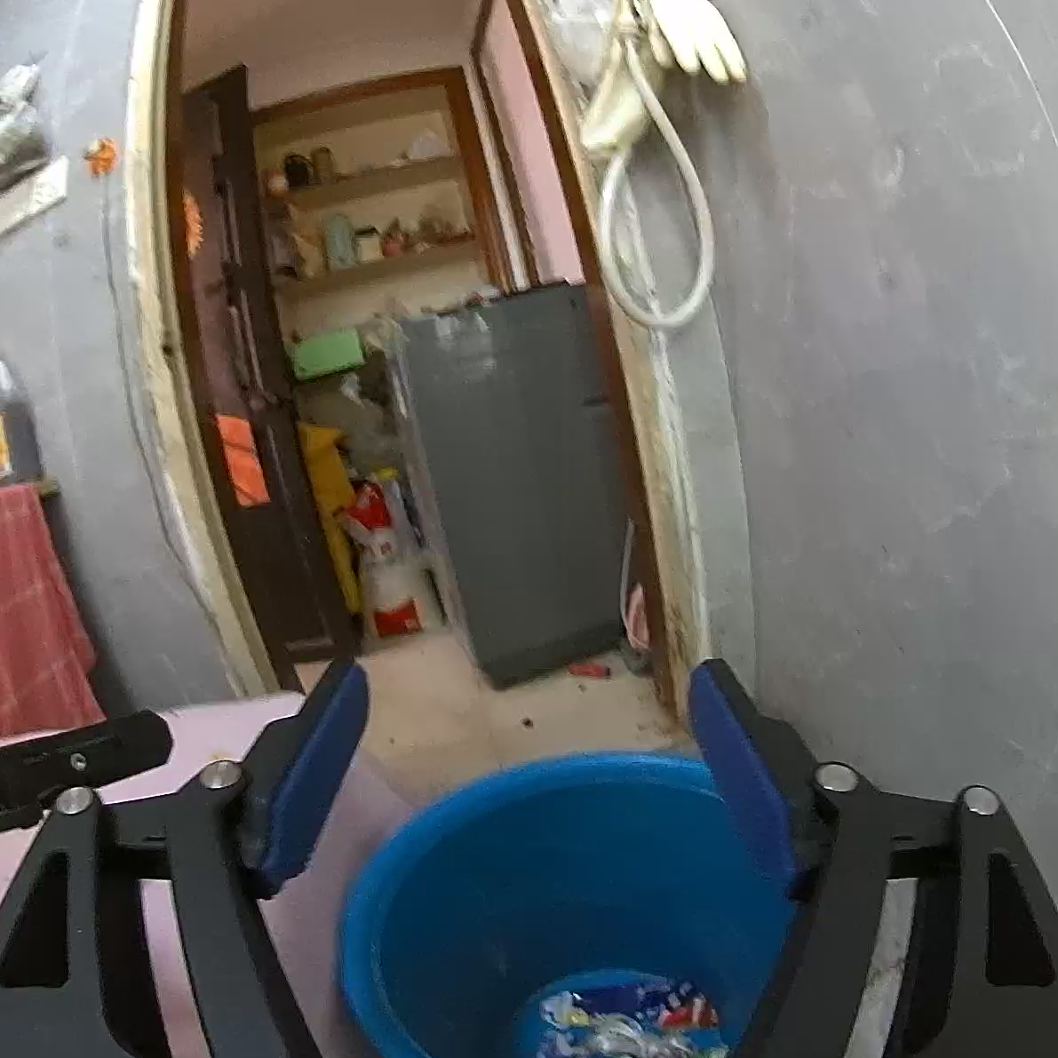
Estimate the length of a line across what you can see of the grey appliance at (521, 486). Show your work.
Real span ≈ 84.9 cm
Endpoints: (481, 302), (562, 669)
Span in the image = √((562 - 481)² + (669 - 302)²) = 376 px
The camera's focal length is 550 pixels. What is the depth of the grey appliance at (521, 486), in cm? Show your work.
Depth = focal length × real span / span in the image = 550 × 84.9 / 376 = 124.2 cm
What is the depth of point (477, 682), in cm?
131.9
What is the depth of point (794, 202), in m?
0.506
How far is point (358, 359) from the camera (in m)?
1.727
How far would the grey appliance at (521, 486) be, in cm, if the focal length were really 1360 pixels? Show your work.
Depth = focal length × real span / span in the image = 1360 × 84.9 / 376 = 307.1 cm
